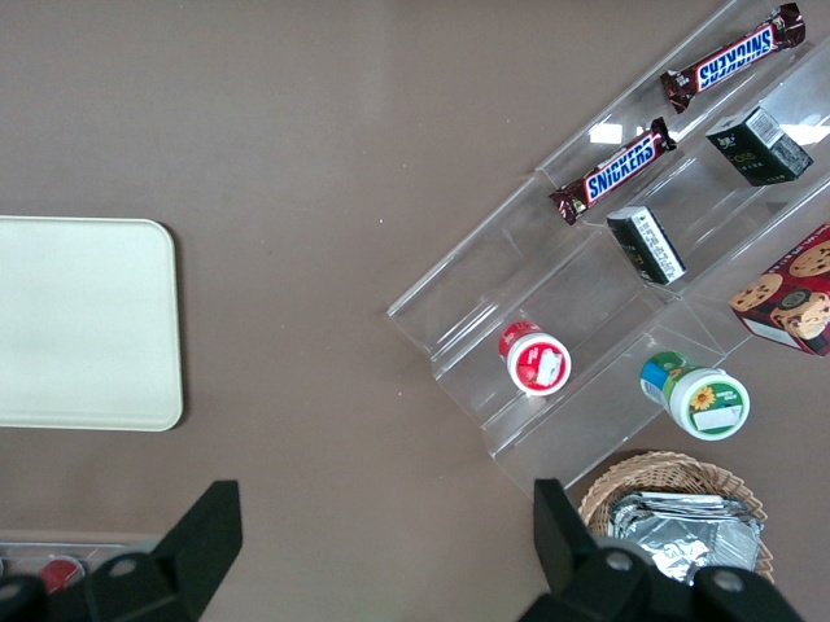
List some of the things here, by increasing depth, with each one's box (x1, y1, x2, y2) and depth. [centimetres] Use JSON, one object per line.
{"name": "white green bottle", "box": [641, 351, 750, 441], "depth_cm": 37.3}
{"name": "white red bottle", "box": [499, 320, 572, 395], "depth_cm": 40.8}
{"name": "small black box", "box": [607, 206, 686, 285], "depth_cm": 43.6}
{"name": "chocolate bar", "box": [550, 118, 677, 224], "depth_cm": 51.7}
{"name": "clear plastic organizer", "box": [388, 0, 830, 492], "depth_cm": 59.7}
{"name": "wicker basket", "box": [578, 452, 773, 583], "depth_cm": 61.9}

